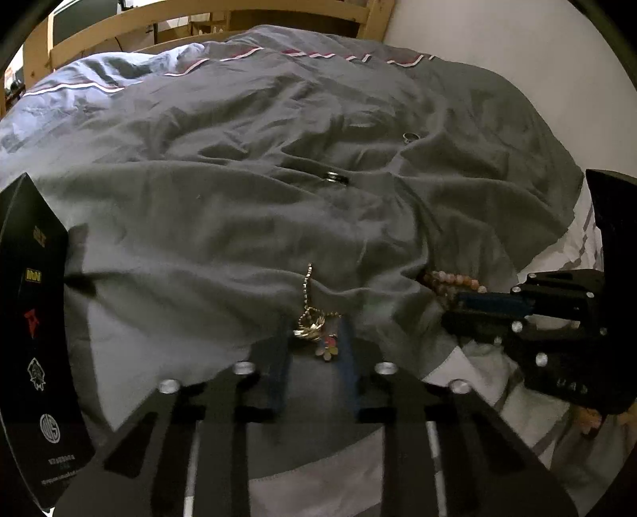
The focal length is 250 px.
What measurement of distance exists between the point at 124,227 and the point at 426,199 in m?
0.208

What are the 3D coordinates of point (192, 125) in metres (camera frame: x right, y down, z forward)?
(-0.113, -0.127, 0.177)

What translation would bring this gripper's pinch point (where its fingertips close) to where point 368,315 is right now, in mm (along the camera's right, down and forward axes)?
(29, -6, 3)

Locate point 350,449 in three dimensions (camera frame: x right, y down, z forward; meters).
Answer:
(0.016, 0.088, 0.092)

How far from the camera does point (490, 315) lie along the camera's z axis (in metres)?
0.114

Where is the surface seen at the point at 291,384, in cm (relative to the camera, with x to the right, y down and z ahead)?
(-1.2, 5.8, 10.9)

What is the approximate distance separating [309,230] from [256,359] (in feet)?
0.278

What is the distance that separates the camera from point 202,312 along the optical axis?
0.114m

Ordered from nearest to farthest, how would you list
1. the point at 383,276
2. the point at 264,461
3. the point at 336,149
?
1. the point at 264,461
2. the point at 383,276
3. the point at 336,149

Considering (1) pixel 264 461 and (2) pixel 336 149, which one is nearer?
(1) pixel 264 461

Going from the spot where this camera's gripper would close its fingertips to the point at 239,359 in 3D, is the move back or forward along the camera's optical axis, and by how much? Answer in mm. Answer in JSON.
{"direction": "back", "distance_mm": 21}

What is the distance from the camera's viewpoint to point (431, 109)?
288 millimetres

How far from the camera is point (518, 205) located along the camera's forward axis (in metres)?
0.201

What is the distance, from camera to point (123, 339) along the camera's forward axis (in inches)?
3.73

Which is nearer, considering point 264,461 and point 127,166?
point 264,461

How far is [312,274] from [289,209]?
4.4cm

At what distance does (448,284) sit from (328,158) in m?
0.140

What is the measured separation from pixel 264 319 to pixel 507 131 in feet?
1.786

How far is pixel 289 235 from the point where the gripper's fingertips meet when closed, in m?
0.056

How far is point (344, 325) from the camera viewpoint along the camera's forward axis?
11.4cm

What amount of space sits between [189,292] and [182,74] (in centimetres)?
35.9

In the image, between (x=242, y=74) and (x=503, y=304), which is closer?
(x=503, y=304)

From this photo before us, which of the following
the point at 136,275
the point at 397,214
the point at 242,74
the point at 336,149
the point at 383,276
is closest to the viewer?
the point at 136,275

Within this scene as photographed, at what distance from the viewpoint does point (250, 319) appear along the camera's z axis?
0.121 meters

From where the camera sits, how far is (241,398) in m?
0.067

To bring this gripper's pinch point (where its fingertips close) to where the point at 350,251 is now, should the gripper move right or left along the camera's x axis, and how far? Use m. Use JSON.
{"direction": "right", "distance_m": 0.021}

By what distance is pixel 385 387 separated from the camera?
0.232 ft
